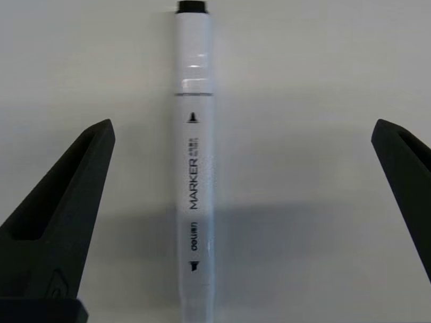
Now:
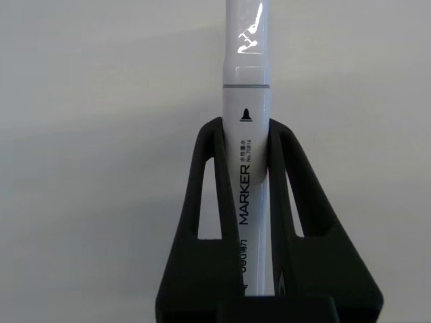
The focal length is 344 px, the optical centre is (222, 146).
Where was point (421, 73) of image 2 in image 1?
[393, 89]
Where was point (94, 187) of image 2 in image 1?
[28, 171]
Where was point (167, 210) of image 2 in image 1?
[107, 205]
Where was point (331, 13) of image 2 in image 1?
[306, 13]
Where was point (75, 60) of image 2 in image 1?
[21, 28]
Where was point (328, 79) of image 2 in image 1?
[296, 84]
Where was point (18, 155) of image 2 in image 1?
out of view
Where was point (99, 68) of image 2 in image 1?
[47, 40]
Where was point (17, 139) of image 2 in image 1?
out of view
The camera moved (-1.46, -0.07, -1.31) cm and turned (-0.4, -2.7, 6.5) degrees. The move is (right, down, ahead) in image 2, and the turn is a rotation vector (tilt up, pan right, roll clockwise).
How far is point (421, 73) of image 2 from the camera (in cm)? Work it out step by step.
Same point in image 1: (393, 89)
Lens distortion: small
Without the rotation = (393, 89) rotated by (0.4, 2.7, -6.5) degrees = (406, 65)
Disparity in x = 406 - 421 = -15 px
Pixels from centre = 406 - 222 = 184 px
Depth = (focal length * move right - pixels from centre * move ahead) / disparity = (344 * (-1.46) - 184 * (-1.31)) / (-15) = (-502.24 - (-241.04)) / (-15) = -261.2 / (-15) = 17.4 cm
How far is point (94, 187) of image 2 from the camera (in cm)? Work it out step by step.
Same point in image 1: (28, 171)
Lens distortion: small
Without the rotation = (28, 171) rotated by (0.4, 2.7, -6.5) degrees = (53, 188)
Disparity in x = 53 - 94 = -41 px
Pixels from centre = 53 - 222 = -169 px
Depth = (focal length * move right - pixels from centre * move ahead) / disparity = (344 * (-1.46) - (-169) * (-1.31)) / (-41) = (-502.24 - 221.39) / (-41) = -723.63 / (-41) = 17.6 cm
